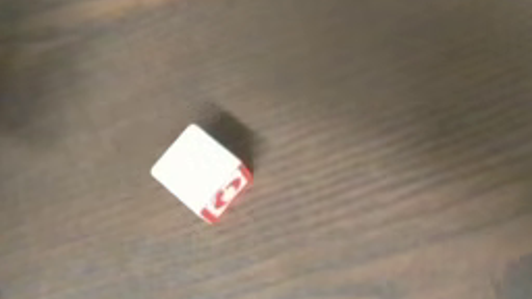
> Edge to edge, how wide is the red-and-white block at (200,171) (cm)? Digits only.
3.8
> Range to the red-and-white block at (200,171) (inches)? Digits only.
11.8
